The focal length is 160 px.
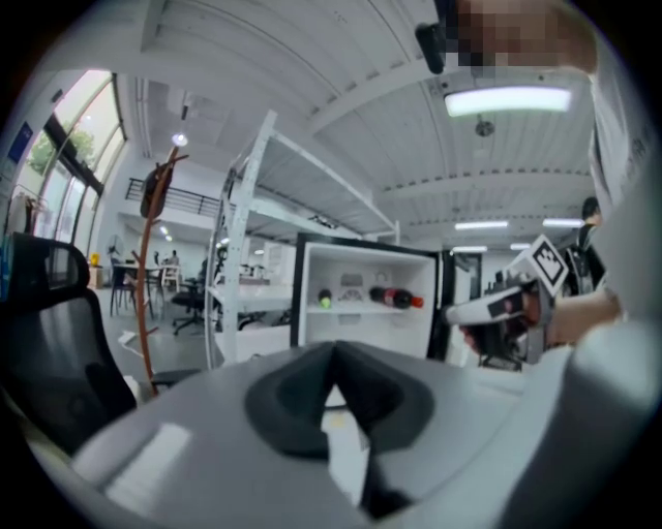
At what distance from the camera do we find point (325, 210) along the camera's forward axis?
1.615 meters

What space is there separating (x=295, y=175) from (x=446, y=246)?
5.757 meters

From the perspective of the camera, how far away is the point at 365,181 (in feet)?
7.532

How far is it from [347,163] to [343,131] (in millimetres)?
444

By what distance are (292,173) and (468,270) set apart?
3.853 ft

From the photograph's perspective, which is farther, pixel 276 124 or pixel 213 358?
pixel 276 124

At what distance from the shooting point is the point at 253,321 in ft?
4.413

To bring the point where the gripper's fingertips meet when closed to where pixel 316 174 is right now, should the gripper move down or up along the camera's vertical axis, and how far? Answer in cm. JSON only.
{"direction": "up", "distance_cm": 66.5}

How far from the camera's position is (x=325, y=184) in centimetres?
109.2

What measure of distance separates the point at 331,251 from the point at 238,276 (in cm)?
39.6

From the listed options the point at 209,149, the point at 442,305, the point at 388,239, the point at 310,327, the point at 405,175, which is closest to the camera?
the point at 442,305

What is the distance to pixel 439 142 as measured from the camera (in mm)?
1416

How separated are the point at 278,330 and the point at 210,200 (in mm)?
5703

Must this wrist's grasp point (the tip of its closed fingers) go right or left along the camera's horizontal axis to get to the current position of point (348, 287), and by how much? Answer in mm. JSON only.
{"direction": "right", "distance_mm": 51}

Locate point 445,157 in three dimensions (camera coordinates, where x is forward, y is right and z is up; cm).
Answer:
(163.0, 157.2, 149.3)

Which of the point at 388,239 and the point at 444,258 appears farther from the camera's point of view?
the point at 388,239

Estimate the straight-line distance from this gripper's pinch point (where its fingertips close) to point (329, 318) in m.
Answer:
0.464

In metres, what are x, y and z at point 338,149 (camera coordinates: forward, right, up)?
(1.818, 0.088, 1.556)

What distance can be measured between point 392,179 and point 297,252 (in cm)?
276.8

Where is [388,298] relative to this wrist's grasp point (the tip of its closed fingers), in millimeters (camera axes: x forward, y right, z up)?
(345, 164, -50)

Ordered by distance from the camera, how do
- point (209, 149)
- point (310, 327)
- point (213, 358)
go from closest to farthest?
point (310, 327) → point (213, 358) → point (209, 149)

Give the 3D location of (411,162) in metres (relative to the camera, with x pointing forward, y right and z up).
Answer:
(1.922, 1.168, 1.512)

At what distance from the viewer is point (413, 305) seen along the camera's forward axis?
36.8 cm

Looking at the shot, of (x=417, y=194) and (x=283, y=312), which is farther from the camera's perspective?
(x=417, y=194)

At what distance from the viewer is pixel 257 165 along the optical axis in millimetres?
578

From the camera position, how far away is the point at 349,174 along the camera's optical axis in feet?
6.651

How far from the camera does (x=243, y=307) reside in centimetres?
55.9
